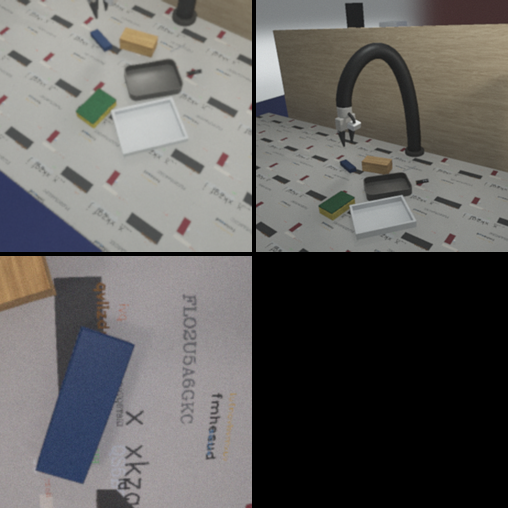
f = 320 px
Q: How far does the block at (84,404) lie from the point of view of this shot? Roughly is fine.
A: 18 centimeters.
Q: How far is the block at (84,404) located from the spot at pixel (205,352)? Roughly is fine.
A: 9 centimeters.
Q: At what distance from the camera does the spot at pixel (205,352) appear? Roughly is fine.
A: 21 centimeters.
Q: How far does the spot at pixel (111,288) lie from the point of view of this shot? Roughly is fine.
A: 19 centimeters.
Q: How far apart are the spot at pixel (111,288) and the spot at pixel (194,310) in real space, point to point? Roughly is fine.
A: 6 centimeters.
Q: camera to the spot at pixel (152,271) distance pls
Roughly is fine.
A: 19 centimeters.
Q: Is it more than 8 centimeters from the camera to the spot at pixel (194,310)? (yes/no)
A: Yes.
